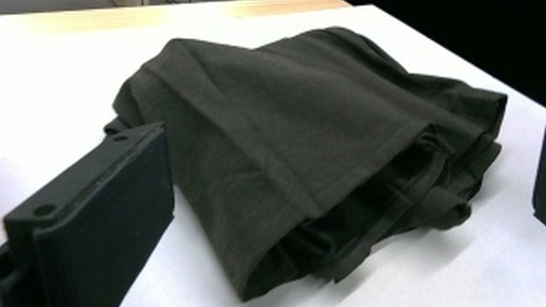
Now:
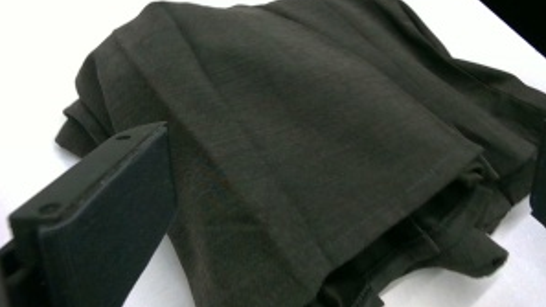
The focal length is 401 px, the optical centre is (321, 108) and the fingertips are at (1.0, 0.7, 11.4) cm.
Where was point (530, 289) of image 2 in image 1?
[504, 248]
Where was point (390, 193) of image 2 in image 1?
[363, 157]
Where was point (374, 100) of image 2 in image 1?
[343, 92]
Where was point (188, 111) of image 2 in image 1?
[203, 103]
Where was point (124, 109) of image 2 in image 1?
[154, 110]
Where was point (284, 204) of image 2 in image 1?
[280, 168]
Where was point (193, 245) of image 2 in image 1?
[212, 201]
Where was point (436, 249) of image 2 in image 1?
[408, 202]
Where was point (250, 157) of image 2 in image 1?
[252, 133]
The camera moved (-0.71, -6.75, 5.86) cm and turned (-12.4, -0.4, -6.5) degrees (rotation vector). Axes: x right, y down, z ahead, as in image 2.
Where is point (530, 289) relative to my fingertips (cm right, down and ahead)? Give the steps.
Same point in image 1: (504, 248)
Lens distortion: small
With the camera's turn undone = (504, 248) rotated by (12.4, 0.4, 6.5) degrees = (486, 175)
Disparity in y = 175 - 289 = -114 px
Pixels from centre = 175 - 108 = 67 px
Depth = (focal length * move down - pixels from centre * move ahead) / disparity = (401 * (-6.75) - 67 * 5.86) / (-114) = (-2706.75 - 392.62) / (-114) = -3099.37 / (-114) = 27.2 cm
Right of the camera ~ 14.3 cm
Down from the camera ~ 12.4 cm
From the fingertips = (right, down, depth) - fingertips = (14.3, 12.4, 27.2) - (1.0, 0.7, 11.4) = (13.3, 11.7, 15.8) cm
Between the fingers? no
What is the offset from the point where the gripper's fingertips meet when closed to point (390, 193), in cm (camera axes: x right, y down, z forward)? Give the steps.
Same point in image 1: (363, 157)
Lens distortion: small
With the camera's turn undone = (363, 157) rotated by (12.4, 0.4, 6.5) degrees = (365, 75)
Disparity in y = 75 - 193 = -118 px
Pixels from centre = 75 - 108 = -33 px
Depth = (focal length * move down - pixels from centre * move ahead) / disparity = (401 * (-6.75) - (-33) * 5.86) / (-118) = (-2706.75 - (-193.38)) / (-118) = -2513.37 / (-118) = 21.3 cm
Right of the camera = (x - centre x) * depth / focal length = (390 - 321) * 21.3 / 401 = 3.7 cm
Down from the camera = (y - centre y) * depth / focal length = (193 - 108) * 21.3 / 401 = 4.5 cm
From the fingertips = (right, down, depth) - fingertips = (3.7, 4.5, 21.3) - (1.0, 0.7, 11.4) = (2.7, 3.8, 9.9) cm
Between the fingers? no
